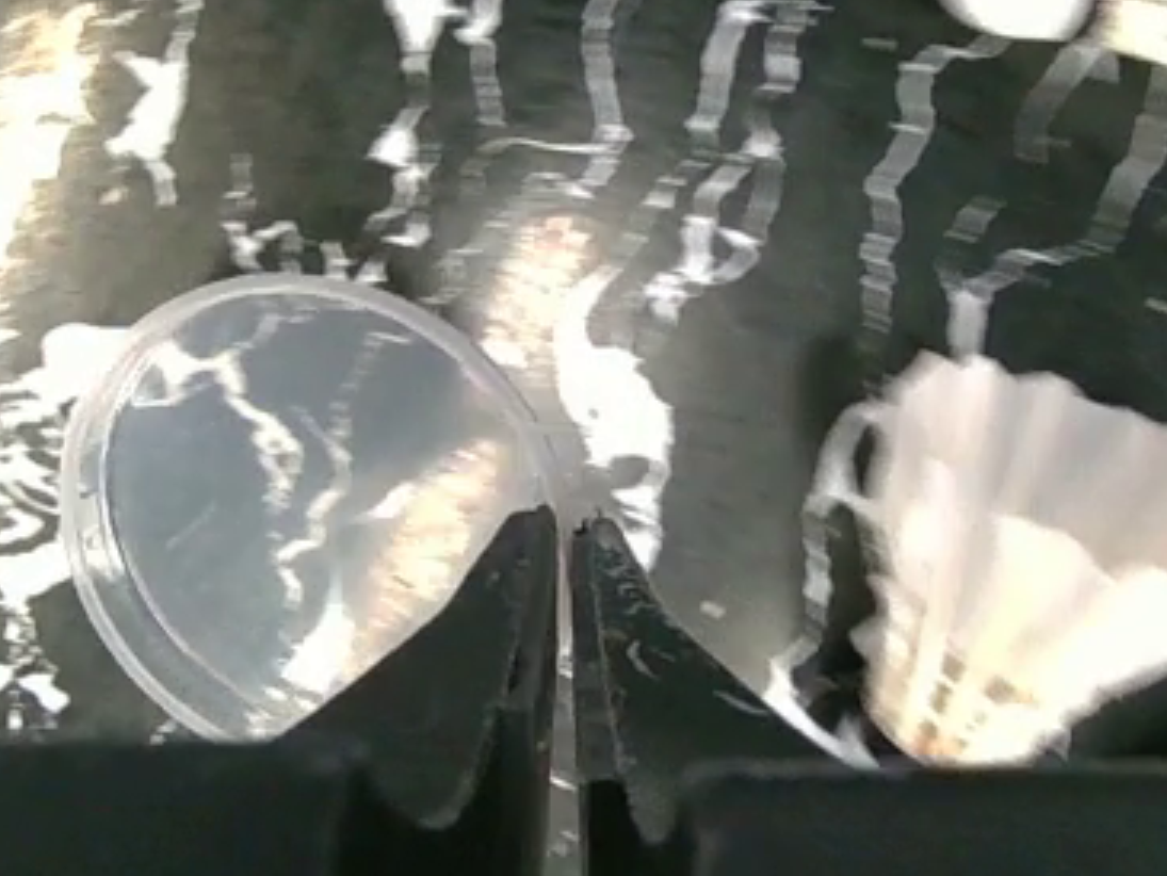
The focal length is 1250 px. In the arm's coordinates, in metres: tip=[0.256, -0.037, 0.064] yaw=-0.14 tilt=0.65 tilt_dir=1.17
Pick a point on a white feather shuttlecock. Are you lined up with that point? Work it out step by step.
White feather shuttlecock: at (1066, 548)
Spot straight below the gripper: (494, 409)
Gap right in the image ~ 0.076 m
Gap up in the image ~ -0.011 m
Image right, in the arm's axes = (cos(yaw), sin(yaw)) = (cos(-0.14), sin(-0.14)) = (0.990, -0.140)
Image up, in the arm's axes = (-sin(yaw), cos(yaw)) = (0.140, 0.990)
Move = gap right * image right + gap up * image up = 0.076 * (0.990, -0.140) + (-0.011) * (0.140, 0.990) = (0.074, -0.022) m
Target = tip + move = (0.256, -0.037) + (0.074, -0.022) = (0.330, -0.059) m
Length of the move = sqrt(0.074**2 + (-0.022)**2) = 0.077 m
Lined up (within 0.02 m)? 0.077 >= 0.02, so no
